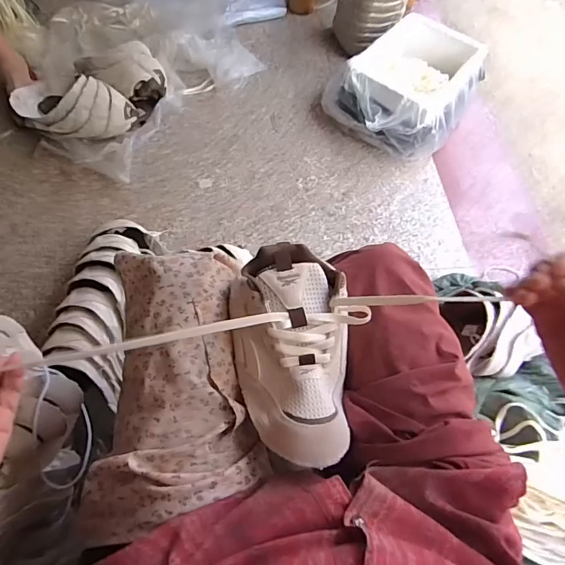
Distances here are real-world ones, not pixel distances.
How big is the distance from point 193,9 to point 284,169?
70.3 cm

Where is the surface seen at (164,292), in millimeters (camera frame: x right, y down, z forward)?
(-121, 9, 418)

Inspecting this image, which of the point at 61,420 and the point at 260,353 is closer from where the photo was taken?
the point at 260,353

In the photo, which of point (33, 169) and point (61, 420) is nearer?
point (61, 420)

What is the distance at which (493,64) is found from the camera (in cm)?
150.1

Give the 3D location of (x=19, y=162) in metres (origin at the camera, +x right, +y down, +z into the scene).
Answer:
(-0.661, -0.302, 1.005)

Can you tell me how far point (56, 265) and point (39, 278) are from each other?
0.143 ft

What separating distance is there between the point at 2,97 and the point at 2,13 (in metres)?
0.265

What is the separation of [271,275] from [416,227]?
0.723 m

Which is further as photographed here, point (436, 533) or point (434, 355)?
point (434, 355)

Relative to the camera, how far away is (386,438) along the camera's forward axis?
1.238ft

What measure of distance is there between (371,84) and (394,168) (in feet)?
0.727

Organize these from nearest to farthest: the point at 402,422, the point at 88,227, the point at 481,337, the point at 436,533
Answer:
the point at 436,533, the point at 402,422, the point at 481,337, the point at 88,227

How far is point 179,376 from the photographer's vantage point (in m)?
0.381

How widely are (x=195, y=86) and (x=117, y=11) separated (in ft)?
1.249

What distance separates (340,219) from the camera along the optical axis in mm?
1019

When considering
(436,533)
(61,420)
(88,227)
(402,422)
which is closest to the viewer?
(436,533)

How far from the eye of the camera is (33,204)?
0.951m

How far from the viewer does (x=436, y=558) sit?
0.915ft

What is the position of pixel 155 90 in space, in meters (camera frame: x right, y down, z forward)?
(-0.341, -0.513, 1.073)

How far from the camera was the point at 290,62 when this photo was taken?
1.319 metres

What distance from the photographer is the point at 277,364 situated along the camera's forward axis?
1.274 feet

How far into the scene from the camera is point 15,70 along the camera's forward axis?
104.6 centimetres
